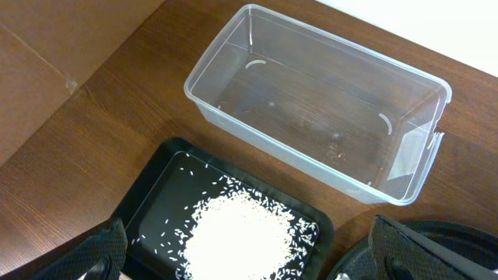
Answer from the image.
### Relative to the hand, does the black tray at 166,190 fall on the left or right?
Left.

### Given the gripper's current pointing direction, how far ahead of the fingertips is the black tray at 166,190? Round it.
0.24 meters.

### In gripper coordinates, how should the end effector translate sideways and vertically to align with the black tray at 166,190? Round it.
Left: 0.13 meters and down: 0.17 meters.

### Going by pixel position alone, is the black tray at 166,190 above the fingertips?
Yes.

